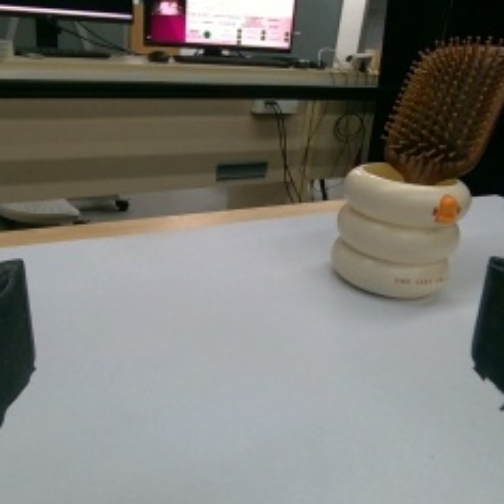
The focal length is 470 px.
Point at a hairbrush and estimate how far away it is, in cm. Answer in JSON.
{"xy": [455, 84], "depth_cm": 39.1}
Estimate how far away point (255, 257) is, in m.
0.462
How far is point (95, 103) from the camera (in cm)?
141.0
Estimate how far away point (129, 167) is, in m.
1.556
